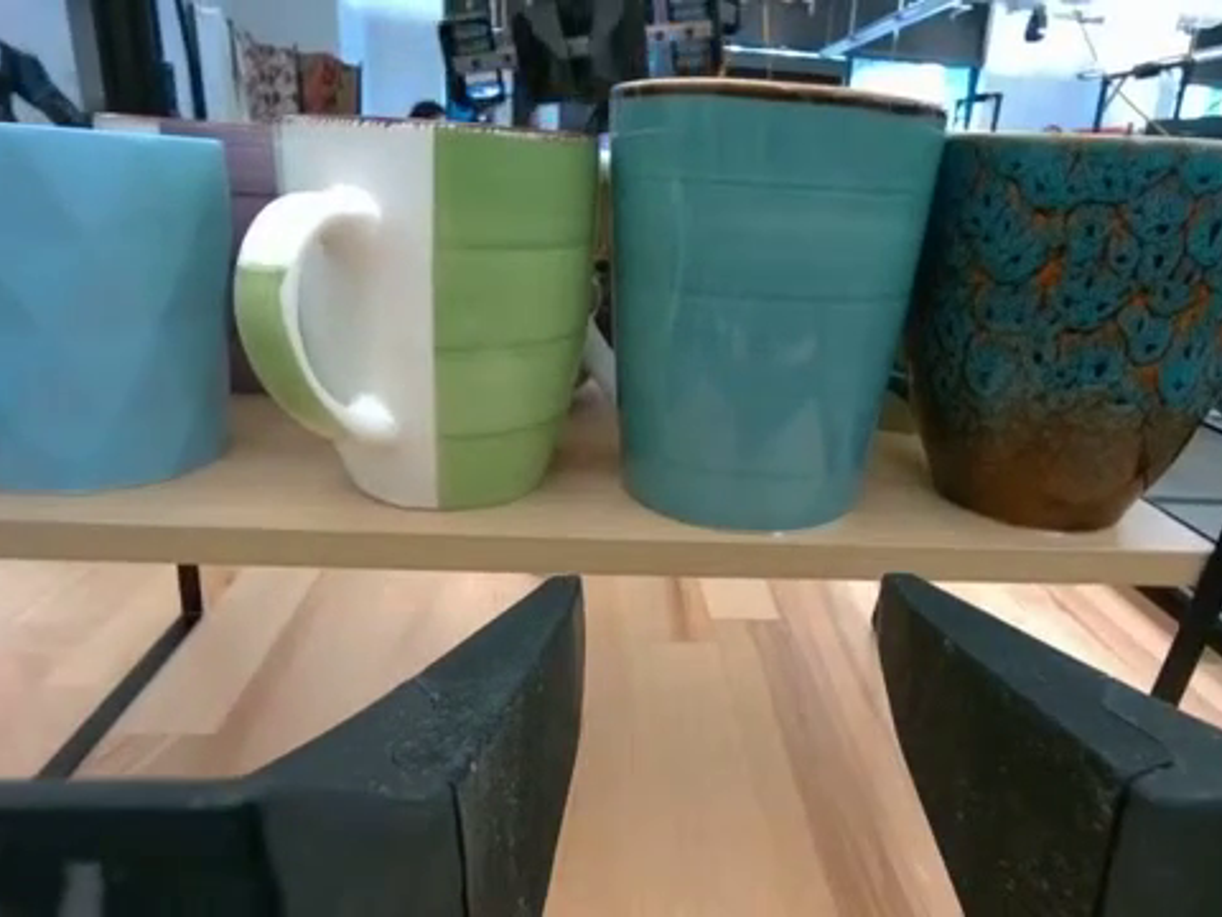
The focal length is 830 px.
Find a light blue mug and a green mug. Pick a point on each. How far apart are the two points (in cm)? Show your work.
Light blue mug: at (49, 227), depth ~ 20.4 cm
Green mug: at (411, 271), depth ~ 20.4 cm
Offset in the image plane ~ 9.2 cm
Depth offset = 20.4 - 20.4 = 0.0 cm
Straight-line distance = sqrt(offset in the image plane**2 + depth offset**2) = sqrt(9.2**2 + 0.0**2) = 9.2 cm
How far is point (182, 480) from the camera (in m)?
0.248
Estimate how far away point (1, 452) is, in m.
0.224
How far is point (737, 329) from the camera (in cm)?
21.9
